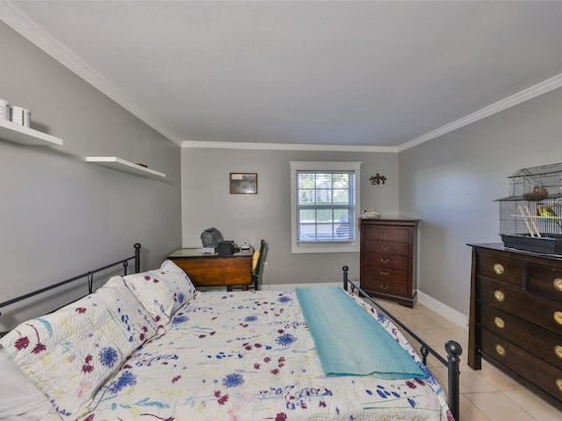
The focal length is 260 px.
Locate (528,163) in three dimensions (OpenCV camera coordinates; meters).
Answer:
(2.23, -0.42, 2.24)

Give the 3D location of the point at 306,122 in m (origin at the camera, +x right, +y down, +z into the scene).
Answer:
(0.31, -1.05, 3.05)

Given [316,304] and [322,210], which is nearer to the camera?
[316,304]

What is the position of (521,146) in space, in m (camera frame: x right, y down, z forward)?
(2.22, -0.59, 2.30)

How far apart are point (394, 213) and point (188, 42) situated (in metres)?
3.91

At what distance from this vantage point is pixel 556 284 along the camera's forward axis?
5.27 ft

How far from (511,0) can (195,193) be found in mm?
3821

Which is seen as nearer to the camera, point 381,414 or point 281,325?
point 381,414

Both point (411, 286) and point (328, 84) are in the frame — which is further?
point (411, 286)

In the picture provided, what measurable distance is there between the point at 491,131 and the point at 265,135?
2630 mm

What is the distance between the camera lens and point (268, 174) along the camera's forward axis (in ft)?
13.6

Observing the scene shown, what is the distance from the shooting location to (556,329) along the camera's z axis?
1603mm

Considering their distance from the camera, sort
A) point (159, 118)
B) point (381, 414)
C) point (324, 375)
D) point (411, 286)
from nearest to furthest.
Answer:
point (381, 414) → point (324, 375) → point (159, 118) → point (411, 286)

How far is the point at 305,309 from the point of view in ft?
6.57

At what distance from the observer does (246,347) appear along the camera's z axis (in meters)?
1.55

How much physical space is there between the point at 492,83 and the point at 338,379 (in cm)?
253

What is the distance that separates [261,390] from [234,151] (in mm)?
3463

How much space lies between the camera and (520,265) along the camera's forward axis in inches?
72.2

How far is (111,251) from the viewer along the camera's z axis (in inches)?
86.9

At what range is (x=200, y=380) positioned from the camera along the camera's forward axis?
4.08 feet

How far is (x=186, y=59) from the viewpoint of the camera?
179 cm

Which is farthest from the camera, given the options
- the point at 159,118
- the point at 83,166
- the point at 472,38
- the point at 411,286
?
the point at 411,286

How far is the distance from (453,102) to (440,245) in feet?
5.98
